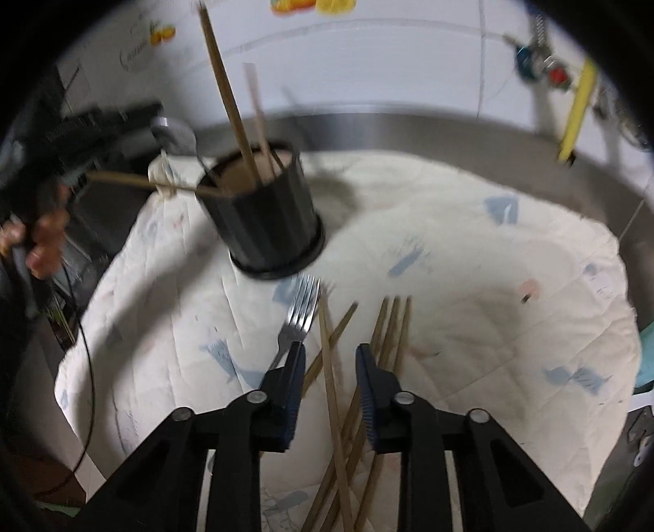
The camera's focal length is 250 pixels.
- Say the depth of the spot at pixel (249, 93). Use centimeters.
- ~26.5 cm
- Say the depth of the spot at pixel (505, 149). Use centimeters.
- ~20.6 cm
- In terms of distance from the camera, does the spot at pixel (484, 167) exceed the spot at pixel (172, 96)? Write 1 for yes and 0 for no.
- 0
